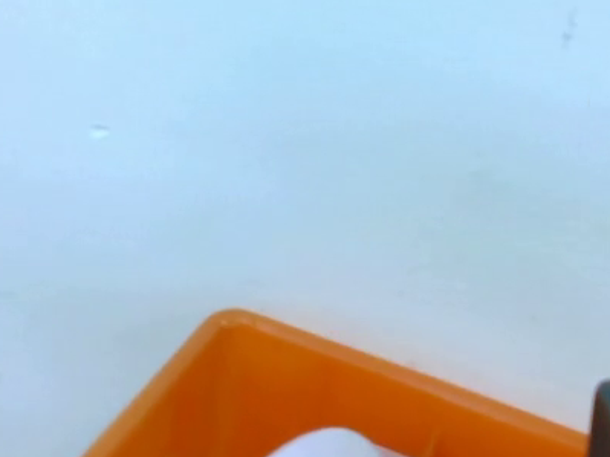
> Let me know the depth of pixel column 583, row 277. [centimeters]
23.6 centimeters
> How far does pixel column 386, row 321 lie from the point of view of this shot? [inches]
10.4 inches
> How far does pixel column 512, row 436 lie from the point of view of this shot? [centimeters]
23.4 centimeters
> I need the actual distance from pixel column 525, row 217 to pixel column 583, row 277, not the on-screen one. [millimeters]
21 millimeters
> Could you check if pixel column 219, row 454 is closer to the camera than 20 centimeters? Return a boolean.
false
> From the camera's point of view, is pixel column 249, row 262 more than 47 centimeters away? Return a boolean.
false
